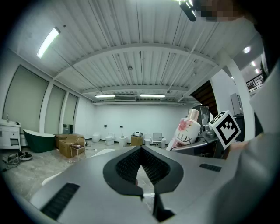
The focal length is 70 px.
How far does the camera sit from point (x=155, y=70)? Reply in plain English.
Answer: Its depth is about 2.00 m.
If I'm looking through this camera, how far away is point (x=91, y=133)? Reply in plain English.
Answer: Around 3.95 m.
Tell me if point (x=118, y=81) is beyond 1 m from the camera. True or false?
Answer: true
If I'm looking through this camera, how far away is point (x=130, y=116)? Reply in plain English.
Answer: Close to 4.23 m.
